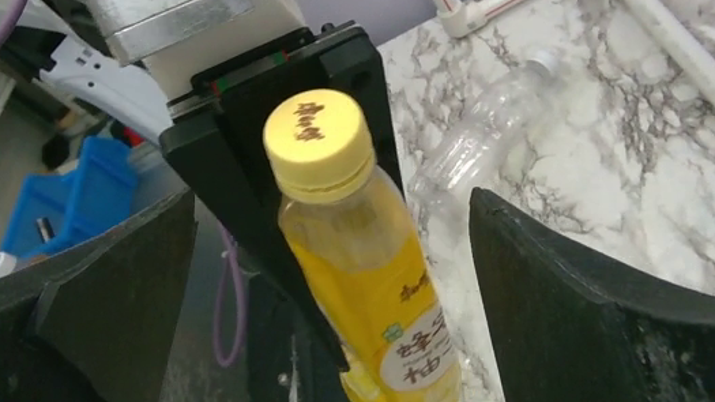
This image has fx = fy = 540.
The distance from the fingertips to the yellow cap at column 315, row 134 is 1.9 cm.
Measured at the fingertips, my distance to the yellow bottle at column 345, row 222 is 1.8 cm.
